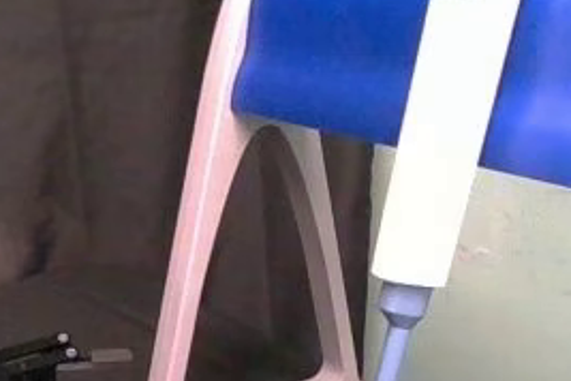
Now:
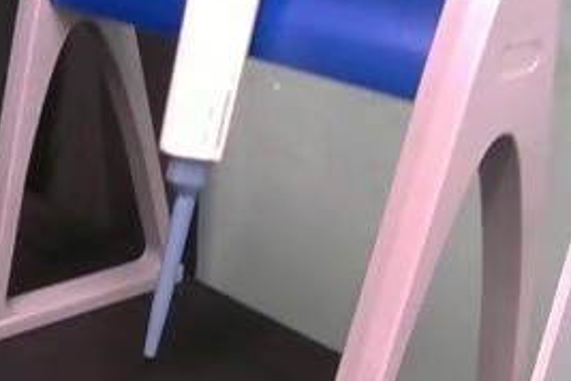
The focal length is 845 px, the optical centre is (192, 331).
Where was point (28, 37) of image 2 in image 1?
[208, 146]
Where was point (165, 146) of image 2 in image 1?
[378, 270]
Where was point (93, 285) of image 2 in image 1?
out of view
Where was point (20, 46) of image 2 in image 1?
[198, 156]
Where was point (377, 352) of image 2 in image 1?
out of view
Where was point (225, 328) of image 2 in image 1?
out of view
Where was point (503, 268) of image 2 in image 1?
out of view
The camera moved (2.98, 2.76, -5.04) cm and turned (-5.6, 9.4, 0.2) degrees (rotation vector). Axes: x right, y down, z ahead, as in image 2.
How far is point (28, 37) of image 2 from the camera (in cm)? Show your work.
Same point in image 1: (208, 146)
Lens distortion: small
Corrected for the turn = (208, 146) rotated by (5.6, -9.4, -0.2) degrees = (66, 55)
Disparity in x = 66 − 28 = 38 px
Pixels from centre = 66 − 192 = -126 px
Depth = (focal length × move right − pixels from centre × move ahead) / disparity = (845 × 2.98 − (-126) × (-5.04)) / 38 = (2518.1 − 635.04) / 38 = 1883.06 / 38 = 49.6 cm
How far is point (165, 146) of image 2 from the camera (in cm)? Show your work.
Same point in image 1: (378, 270)
Lens distortion: small
Corrected for the turn = (378, 270) rotated by (5.6, -9.4, -0.2) degrees = (237, 188)
Disparity in x = 237 − 165 = 72 px
Pixels from centre = 237 − 192 = 45 px
Depth = (focal length × move right − pixels from centre × move ahead) / disparity = (845 × 2.98 − 45 × (-5.04)) / 72 = (2518.1 − (-226.8)) / 72 = 2744.9 / 72 = 38.1 cm
